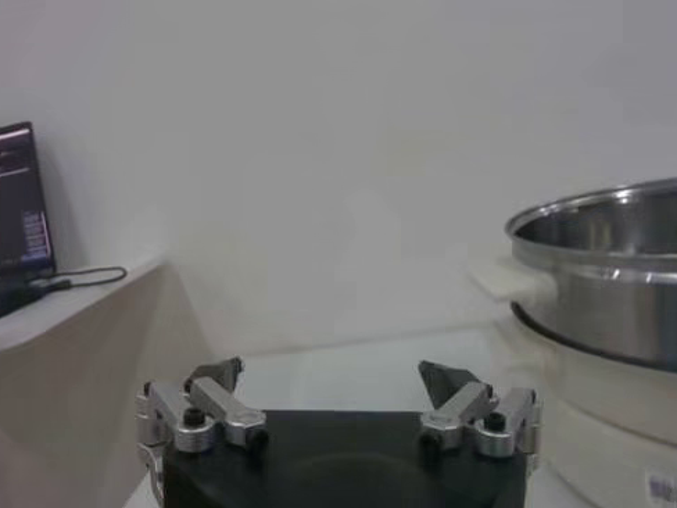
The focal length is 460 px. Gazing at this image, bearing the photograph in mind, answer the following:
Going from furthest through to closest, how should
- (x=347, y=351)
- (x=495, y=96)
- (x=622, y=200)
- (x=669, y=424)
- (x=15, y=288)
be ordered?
(x=347, y=351)
(x=495, y=96)
(x=15, y=288)
(x=622, y=200)
(x=669, y=424)

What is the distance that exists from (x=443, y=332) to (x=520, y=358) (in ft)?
1.197

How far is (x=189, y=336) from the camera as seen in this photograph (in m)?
0.788

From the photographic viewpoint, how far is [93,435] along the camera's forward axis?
33.65 inches

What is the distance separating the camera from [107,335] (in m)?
0.800

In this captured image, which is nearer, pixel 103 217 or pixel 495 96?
pixel 495 96

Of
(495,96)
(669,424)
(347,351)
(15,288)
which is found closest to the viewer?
(669,424)

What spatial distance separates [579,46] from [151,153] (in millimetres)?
654

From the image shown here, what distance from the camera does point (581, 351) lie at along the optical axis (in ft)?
1.078

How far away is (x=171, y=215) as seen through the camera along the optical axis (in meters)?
0.745

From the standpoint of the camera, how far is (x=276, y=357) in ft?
2.482

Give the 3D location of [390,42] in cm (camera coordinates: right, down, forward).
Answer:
(7.5, -30.7, 66.8)

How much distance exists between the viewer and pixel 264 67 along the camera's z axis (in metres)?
0.689

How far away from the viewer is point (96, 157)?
73.5 centimetres

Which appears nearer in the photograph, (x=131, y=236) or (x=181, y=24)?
(x=181, y=24)

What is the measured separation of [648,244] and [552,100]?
27.3 cm

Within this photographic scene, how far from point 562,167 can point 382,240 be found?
283 mm

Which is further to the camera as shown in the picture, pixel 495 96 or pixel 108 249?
pixel 108 249

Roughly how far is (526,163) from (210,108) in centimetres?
48.8

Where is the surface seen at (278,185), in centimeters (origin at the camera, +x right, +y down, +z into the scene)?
(-9.7, -10.9, 72.2)

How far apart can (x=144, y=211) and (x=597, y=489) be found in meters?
0.698

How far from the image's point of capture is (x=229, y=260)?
0.752 m

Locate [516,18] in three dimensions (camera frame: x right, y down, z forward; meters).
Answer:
(0.247, -0.327, 0.646)
